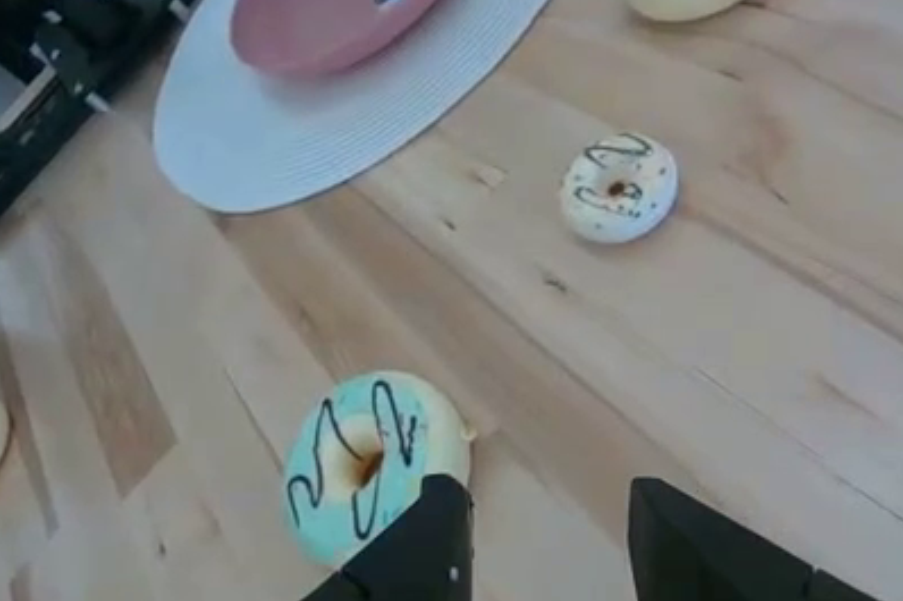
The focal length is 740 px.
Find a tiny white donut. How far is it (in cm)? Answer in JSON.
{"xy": [622, 180], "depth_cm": 29.8}
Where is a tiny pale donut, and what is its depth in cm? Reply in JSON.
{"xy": [384, 438], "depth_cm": 28.6}
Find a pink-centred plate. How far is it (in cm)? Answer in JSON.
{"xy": [321, 14], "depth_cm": 49.4}
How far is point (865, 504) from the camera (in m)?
0.22
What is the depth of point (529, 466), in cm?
28.2
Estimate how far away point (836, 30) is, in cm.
29.9
